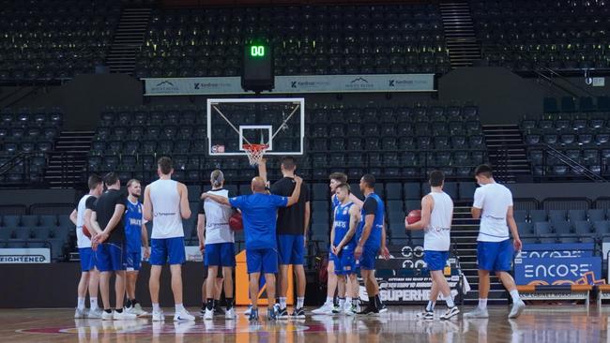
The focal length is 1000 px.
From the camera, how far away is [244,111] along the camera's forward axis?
83.5ft

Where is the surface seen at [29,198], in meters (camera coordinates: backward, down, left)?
(-24.11, 0.65, 6.65)

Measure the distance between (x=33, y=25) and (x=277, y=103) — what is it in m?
14.6

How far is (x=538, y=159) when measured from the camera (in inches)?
1009

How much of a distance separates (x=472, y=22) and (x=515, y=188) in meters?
12.4

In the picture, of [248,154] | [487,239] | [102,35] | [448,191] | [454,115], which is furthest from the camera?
[102,35]

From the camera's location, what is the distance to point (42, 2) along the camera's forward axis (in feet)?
120

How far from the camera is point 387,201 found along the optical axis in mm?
23203

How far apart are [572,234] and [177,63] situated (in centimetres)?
1497

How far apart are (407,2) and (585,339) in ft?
90.0

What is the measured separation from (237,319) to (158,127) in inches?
568

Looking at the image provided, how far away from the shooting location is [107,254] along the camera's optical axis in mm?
13766

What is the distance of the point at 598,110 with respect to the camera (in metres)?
29.5

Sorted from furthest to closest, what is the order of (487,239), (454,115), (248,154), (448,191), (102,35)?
(102,35) > (454,115) > (448,191) > (248,154) > (487,239)

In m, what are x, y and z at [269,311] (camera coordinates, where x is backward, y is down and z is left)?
(-12.98, 1.82, 0.46)

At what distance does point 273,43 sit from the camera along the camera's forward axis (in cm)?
3209

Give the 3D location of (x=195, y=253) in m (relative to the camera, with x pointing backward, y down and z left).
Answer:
(-20.62, 1.70, 2.26)

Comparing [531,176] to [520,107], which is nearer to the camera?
[531,176]

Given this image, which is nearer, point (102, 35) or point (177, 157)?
point (177, 157)

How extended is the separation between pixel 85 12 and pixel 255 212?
24.9m

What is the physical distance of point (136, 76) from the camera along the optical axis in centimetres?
3105

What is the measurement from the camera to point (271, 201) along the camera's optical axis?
12.6 metres

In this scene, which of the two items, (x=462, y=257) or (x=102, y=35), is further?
(x=102, y=35)
